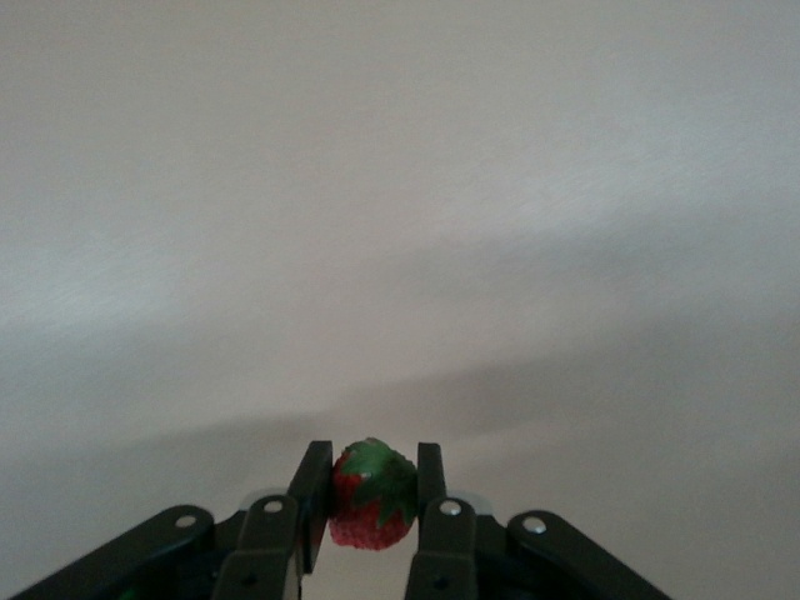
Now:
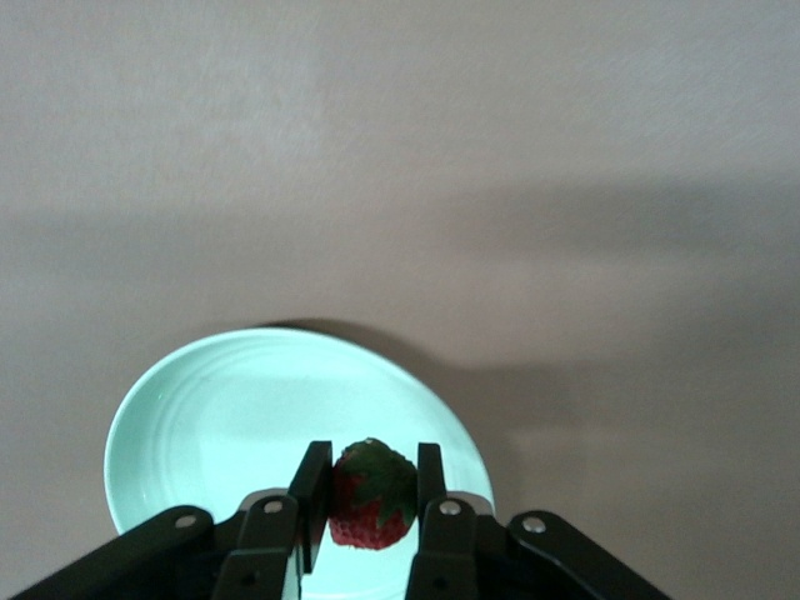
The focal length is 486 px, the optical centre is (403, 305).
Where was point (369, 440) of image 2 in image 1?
moved
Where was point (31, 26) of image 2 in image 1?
out of view
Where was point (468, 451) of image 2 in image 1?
out of view
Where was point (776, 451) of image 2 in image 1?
out of view
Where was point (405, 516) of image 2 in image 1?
moved
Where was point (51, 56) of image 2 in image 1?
out of view
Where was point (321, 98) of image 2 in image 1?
out of view
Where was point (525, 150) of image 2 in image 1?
out of view
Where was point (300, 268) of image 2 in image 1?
out of view
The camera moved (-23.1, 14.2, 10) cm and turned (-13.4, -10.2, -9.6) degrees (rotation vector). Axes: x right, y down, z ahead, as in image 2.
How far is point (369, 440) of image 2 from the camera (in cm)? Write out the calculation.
In image 1: it moved, so can't triangulate
Depth by eye ≈ 16.4 cm
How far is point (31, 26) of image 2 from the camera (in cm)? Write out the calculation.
In image 1: out of view, so can't triangulate
Depth by eye ≈ 20.8 cm
